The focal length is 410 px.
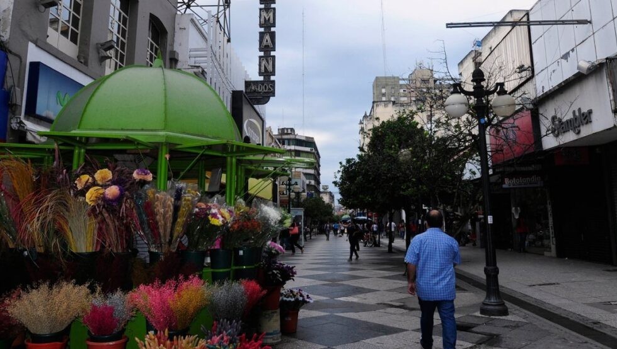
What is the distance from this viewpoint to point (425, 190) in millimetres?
15130

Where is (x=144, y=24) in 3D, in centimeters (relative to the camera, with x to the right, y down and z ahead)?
(-523, -476, 1296)

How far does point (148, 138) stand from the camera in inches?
206

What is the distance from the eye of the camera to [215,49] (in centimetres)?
1626

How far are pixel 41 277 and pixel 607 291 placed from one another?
10080 millimetres

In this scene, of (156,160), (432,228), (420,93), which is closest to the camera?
(432,228)

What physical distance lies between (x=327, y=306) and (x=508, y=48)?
1414cm

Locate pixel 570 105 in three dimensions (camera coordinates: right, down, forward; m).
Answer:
(7.48, -1.97, 11.56)

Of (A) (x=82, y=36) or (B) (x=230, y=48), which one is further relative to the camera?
(B) (x=230, y=48)

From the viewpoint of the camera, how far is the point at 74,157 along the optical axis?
5.39 metres

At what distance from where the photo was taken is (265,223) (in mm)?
4746

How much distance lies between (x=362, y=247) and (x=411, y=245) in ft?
81.5

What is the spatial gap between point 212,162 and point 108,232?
4.02 metres

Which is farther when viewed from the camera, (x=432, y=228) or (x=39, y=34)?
(x=39, y=34)

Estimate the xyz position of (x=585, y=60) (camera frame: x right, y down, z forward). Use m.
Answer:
(7.87, -3.23, 11.45)

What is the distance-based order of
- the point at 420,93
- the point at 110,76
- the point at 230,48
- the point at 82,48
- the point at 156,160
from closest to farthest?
the point at 110,76 → the point at 156,160 → the point at 82,48 → the point at 420,93 → the point at 230,48

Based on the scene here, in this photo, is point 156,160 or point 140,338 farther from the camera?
point 156,160

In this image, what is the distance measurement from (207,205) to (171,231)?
1.32 feet

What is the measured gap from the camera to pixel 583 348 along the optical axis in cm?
505

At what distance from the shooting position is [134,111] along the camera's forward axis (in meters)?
5.83

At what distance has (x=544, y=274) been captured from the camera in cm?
1131

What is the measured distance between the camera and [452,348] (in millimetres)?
4450

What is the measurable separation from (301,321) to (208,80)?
1087 centimetres
